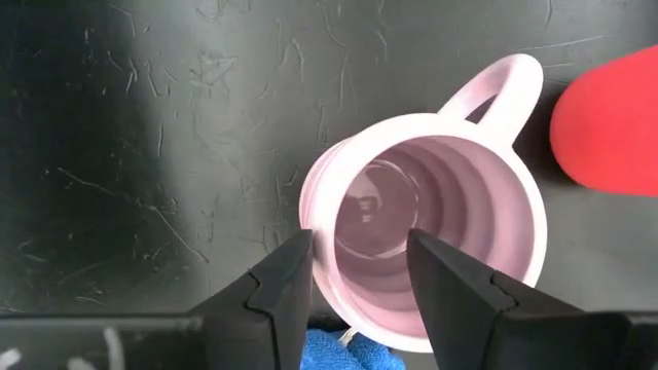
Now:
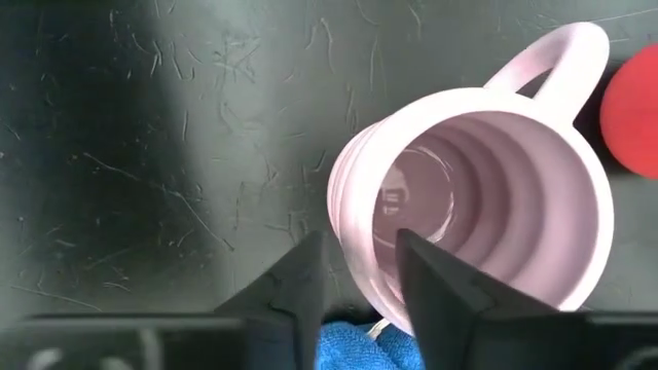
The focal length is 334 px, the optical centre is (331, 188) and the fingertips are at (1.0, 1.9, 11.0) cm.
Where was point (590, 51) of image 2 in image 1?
[526, 81]
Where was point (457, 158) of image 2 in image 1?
[419, 173]
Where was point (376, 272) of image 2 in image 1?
[341, 282]
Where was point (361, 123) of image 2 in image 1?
[332, 139]
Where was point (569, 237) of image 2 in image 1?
[514, 245]
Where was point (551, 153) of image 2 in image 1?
[497, 172]
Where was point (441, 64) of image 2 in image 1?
[406, 84]
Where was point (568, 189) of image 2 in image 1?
[512, 203]
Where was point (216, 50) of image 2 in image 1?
[191, 69]
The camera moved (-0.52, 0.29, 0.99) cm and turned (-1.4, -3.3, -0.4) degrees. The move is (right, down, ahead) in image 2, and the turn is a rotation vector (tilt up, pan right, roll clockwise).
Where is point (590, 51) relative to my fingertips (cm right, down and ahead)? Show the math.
Match in image 1: (526, 81)
Lens distortion: small
Without the rotation = (526, 81) rotated by (1.4, 3.3, 0.4) degrees = (555, 69)
Shift in x = 555 - 590 = -35 px
Pixels from centre = 555 - 331 = 224 px
Depth = (focal length · move right - pixels from centre · move ahead) / shift = (334 · (-0.52) - 224 · 0.99) / (-35) = (-173.68 - 221.76) / (-35) = -395.44 / (-35) = 11.3 cm
Right of the camera ≈ 8.9 cm
Down from the camera ≈ -4.7 cm
Offset = (right, down, depth) - fingertips = (8.9, -4.7, 11.3) - (1.0, 1.9, 11.0) = (7.9, -6.6, 0.3) cm
If I closed now, would that point be between the fingertips? no
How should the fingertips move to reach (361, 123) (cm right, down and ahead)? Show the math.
Match in image 1: (332, 139)
Lens distortion: small
Without the rotation = (332, 139) rotated by (1.4, 3.3, 0.4) degrees = (352, 131)
Shift in x = 352 - 361 = -9 px, too small to triangulate
Depth ≈ 20.5 cm
Right of the camera = (x - centre x) · depth / focal length = (361 - 331) · 20.5 / 334 = 1.8 cm
Down from the camera = (y - centre y) · depth / focal length = (123 - 188) · 20.5 / 334 = -4.0 cm
Offset = (right, down, depth) - fingertips = (1.8, -4.0, 20.5) - (1.0, 1.9, 11.0) = (0.8, -5.9, 9.5) cm
If I closed now, would that point be between the fingertips? no
